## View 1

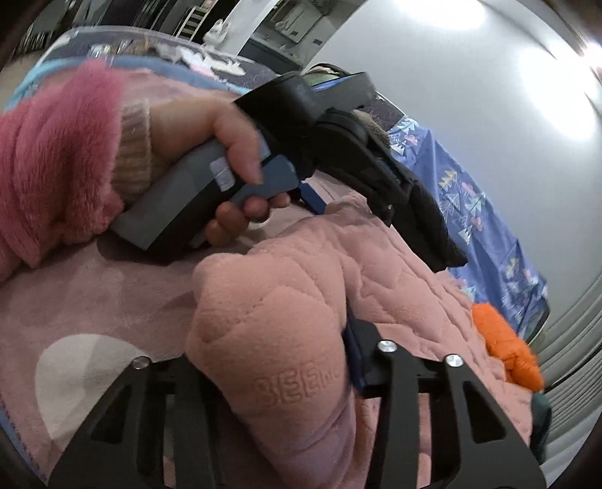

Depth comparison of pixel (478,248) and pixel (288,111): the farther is pixel (478,248).
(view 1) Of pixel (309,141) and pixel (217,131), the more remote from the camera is pixel (309,141).
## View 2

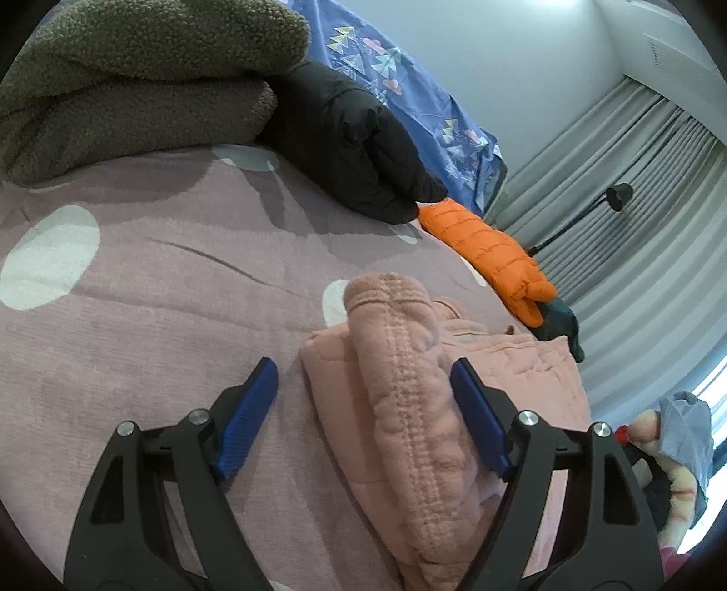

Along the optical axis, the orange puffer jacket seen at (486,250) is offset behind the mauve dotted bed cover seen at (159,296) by 434 mm.
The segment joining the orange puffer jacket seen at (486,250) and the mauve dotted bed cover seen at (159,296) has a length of 558 mm.
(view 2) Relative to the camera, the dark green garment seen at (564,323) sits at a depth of 545 mm.
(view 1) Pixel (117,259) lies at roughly 107 mm from the camera.
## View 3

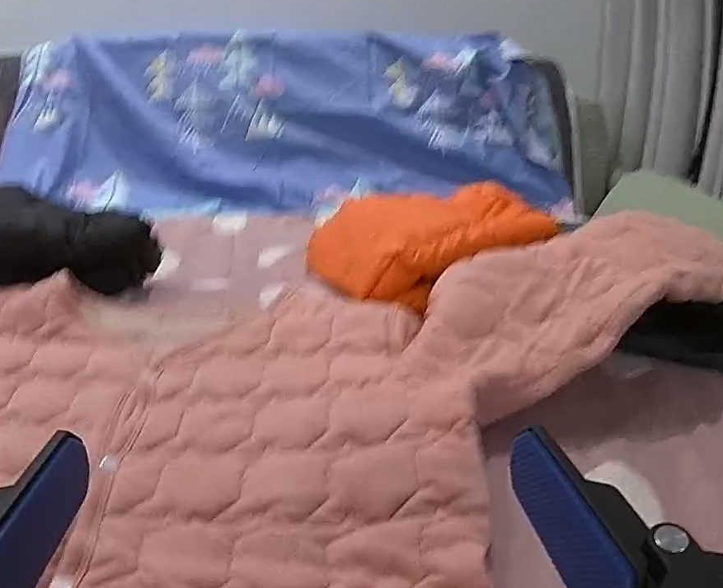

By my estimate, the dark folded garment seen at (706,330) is 421 mm from the camera.
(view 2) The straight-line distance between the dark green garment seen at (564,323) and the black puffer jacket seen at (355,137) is 640 mm.
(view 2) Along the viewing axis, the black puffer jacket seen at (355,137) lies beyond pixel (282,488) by 99 mm.
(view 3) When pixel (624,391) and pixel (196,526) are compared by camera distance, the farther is pixel (624,391).
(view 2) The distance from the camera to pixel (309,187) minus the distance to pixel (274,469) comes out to 157 mm.
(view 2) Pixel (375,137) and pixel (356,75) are 847 mm apart.
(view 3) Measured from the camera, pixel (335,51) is 1173 mm away.
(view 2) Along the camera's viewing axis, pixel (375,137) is 196 mm out.
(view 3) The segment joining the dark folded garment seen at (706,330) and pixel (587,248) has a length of 163 mm.
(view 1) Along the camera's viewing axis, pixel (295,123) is 132 mm out.
